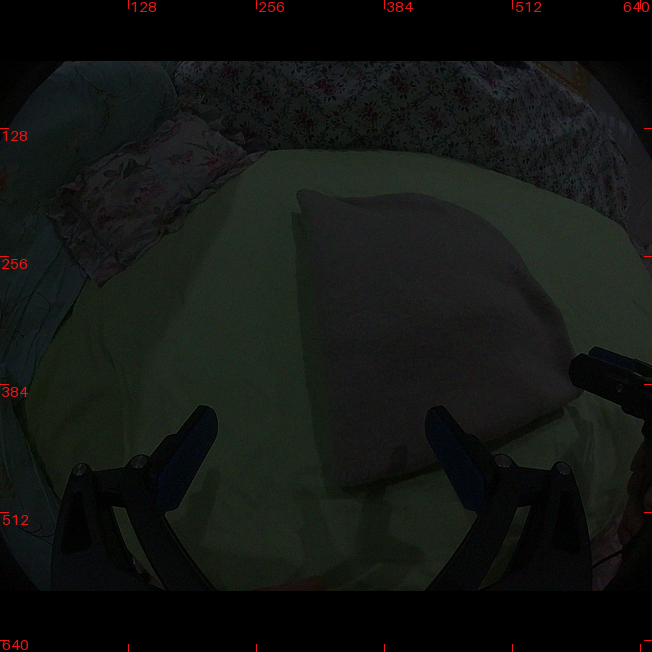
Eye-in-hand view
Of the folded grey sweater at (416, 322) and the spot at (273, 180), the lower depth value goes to the folded grey sweater at (416, 322).
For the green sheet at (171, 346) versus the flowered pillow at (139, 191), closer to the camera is the green sheet.
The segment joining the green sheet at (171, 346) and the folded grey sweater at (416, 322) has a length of 22.5 centimeters.
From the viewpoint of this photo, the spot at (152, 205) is 32.6 centimeters away.
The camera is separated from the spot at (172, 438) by 7.9 centimeters.
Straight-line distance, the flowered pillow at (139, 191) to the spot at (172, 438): 44.5 centimeters.
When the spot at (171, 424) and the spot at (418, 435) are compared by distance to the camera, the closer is the spot at (418, 435).
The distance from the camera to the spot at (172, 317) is 24.9 centimeters.
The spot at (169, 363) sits 21.1 centimeters from the camera.
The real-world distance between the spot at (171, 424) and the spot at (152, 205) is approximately 38.0 centimeters.
